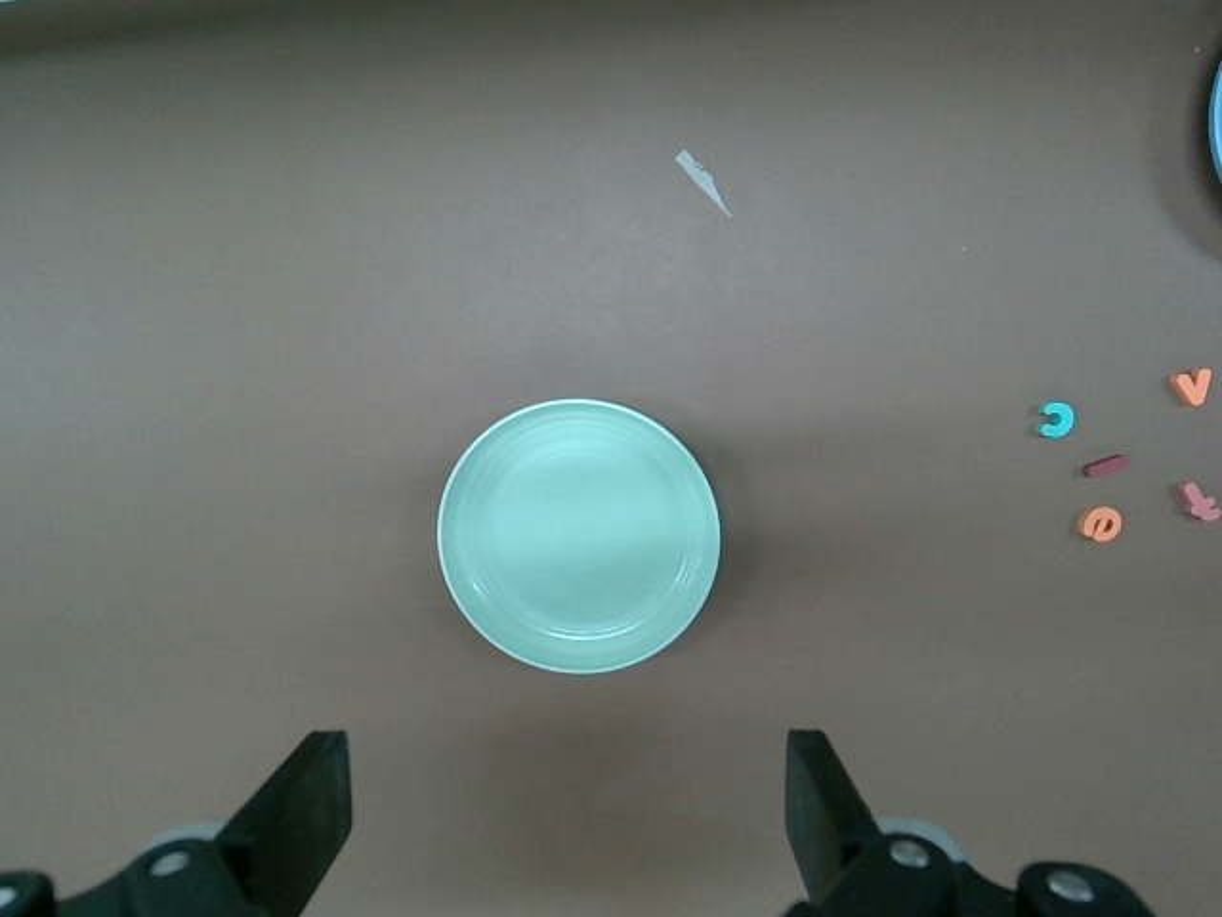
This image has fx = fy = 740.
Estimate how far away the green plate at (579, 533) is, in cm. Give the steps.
Actual size ≈ 19.7 cm
Edges: (438, 536), (718, 536)
Apparent size = 718 - 438 = 280 px
Distance from the camera = focal length × actual size / apparent size = 740 × 19.7 / 280 = 52.1 cm
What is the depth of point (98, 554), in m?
0.560
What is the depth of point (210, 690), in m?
0.574
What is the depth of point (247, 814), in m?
0.117
